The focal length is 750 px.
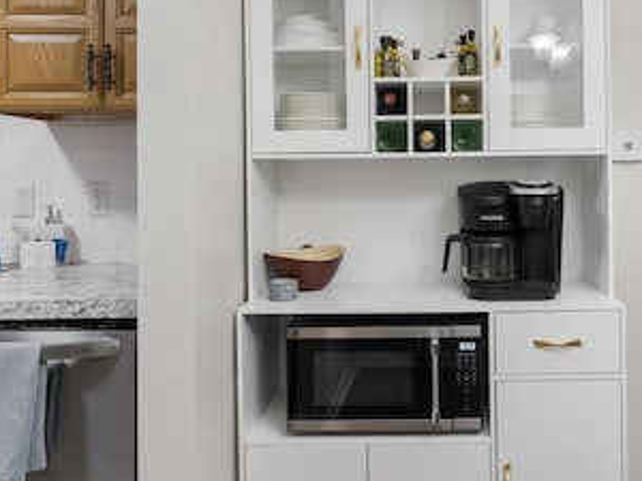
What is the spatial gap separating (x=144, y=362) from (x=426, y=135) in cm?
104

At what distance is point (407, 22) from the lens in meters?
2.62

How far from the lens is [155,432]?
183cm

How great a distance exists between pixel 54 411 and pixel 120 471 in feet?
0.69

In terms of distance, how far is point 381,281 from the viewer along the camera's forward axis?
8.86ft

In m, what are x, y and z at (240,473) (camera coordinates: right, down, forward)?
(-0.21, 0.64, 2.19)

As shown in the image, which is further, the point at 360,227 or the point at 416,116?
the point at 360,227

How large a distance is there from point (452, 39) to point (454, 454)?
1393 millimetres

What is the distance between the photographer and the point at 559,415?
209 cm

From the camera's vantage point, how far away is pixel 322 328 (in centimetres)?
219

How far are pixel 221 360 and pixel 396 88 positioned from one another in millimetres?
947

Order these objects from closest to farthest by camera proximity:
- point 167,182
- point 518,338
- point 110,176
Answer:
1. point 167,182
2. point 518,338
3. point 110,176

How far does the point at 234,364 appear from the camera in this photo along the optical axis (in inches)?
86.3

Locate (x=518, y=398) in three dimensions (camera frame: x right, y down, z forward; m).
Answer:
(0.56, 0.44, 2.10)

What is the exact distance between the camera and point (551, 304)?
2.11 meters

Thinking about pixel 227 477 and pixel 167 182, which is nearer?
pixel 167 182

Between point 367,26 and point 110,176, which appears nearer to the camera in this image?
point 367,26

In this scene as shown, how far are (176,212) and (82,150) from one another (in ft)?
3.53

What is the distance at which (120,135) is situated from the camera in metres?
2.69

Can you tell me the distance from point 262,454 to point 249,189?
0.75m

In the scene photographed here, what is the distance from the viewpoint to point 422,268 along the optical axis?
2689mm

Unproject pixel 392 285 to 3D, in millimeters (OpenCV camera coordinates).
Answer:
(255, 154, 2632)

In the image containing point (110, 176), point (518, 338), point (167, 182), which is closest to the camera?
point (167, 182)
